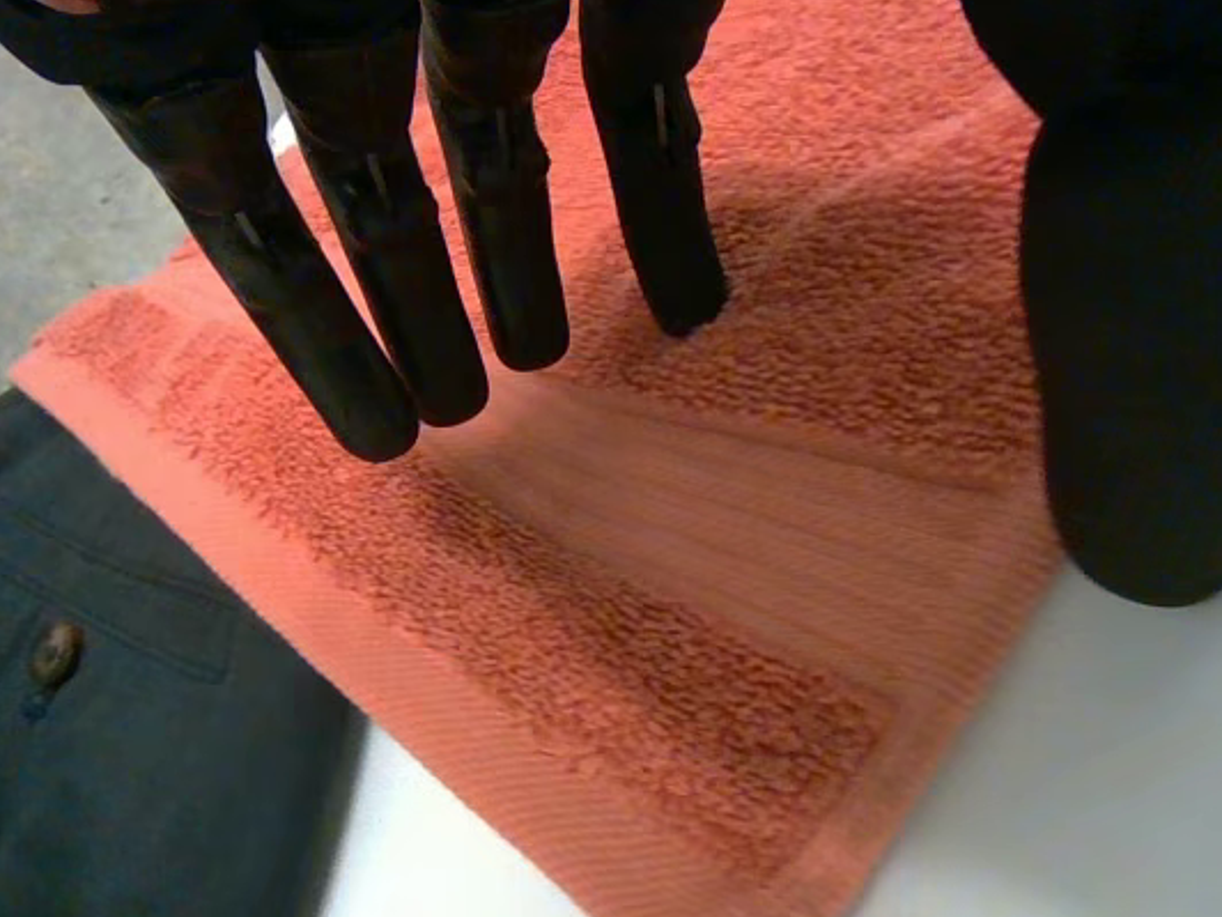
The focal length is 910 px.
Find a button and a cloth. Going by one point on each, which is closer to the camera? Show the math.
Button: at (58, 651), depth ≈ 20.5 cm
Cloth: at (129, 796), depth ≈ 17.3 cm
Comparison: 17.3 < 20.5
Closer to the camera: cloth
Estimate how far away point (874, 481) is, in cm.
13.2
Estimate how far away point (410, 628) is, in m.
0.158
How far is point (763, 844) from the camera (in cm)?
11.4
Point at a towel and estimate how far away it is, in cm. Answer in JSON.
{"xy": [685, 607], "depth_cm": 13.6}
